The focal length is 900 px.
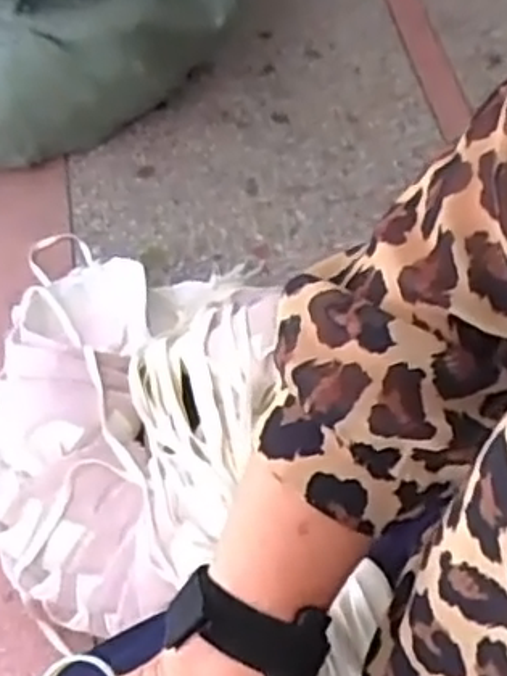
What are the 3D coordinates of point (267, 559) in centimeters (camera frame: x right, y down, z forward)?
(0.5, 8.2, 32.9)

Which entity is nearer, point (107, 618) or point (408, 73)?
point (107, 618)

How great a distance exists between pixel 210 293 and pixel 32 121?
1.069 feet

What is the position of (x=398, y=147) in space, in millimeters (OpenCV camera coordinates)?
(217, -286, 1379)

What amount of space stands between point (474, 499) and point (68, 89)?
982mm

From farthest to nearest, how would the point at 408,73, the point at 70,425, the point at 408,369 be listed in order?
1. the point at 408,73
2. the point at 70,425
3. the point at 408,369

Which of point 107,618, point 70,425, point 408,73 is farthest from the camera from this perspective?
point 408,73

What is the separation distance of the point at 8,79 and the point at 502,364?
950mm

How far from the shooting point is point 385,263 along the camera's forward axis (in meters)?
0.318

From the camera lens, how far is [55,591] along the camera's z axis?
795 mm

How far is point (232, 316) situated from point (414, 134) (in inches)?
25.10

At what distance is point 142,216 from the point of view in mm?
1223

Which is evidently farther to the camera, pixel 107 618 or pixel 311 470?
pixel 107 618

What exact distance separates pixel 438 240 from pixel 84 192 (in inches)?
38.55

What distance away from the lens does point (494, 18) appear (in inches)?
63.62

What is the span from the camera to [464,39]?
5.139ft

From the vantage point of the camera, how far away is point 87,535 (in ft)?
2.556

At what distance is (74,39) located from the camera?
110.0 centimetres

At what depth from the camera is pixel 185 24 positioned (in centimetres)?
114.9

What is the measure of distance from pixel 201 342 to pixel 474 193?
0.652 meters

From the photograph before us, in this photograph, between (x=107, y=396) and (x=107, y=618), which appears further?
(x=107, y=396)

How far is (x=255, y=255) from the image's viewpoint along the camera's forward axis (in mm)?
1185

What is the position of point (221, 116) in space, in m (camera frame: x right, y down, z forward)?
(-0.050, -0.331, 1.366)
